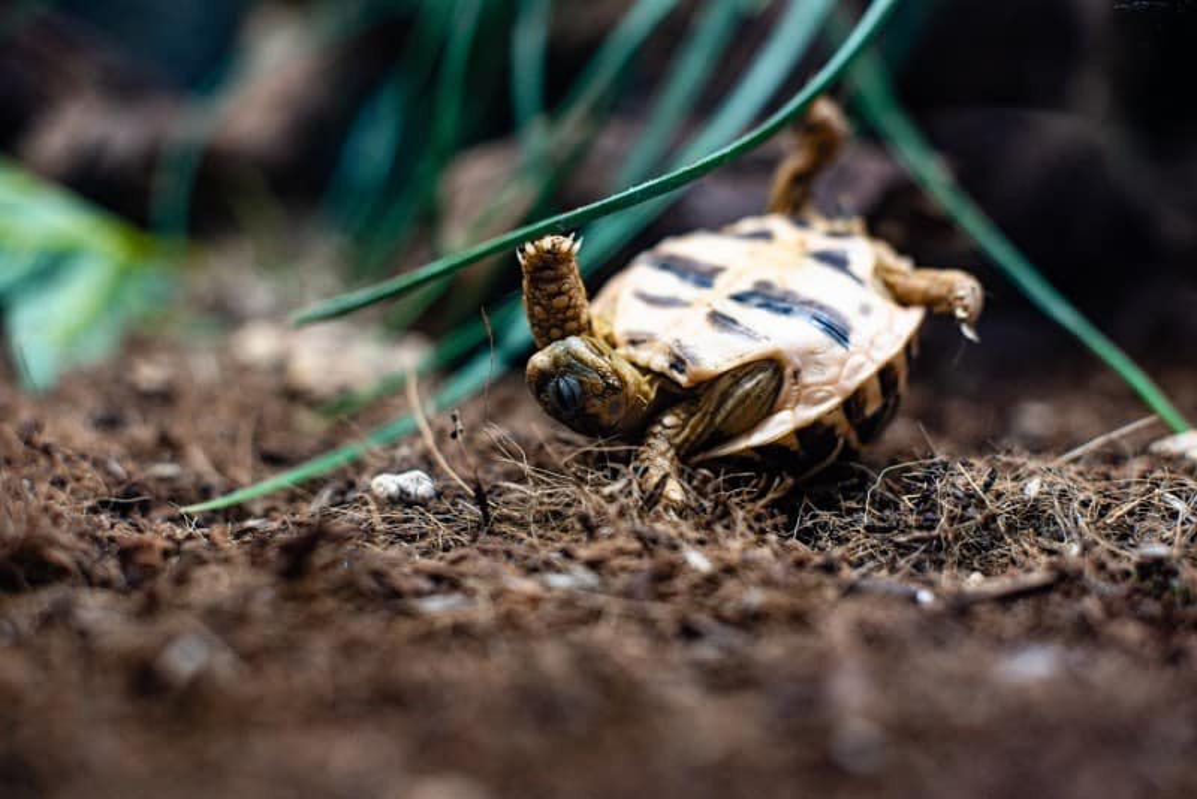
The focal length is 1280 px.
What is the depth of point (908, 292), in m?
0.169
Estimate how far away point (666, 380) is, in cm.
15.2
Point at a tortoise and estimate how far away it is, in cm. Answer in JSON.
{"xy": [736, 332], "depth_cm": 15.3}
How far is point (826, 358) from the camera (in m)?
0.154
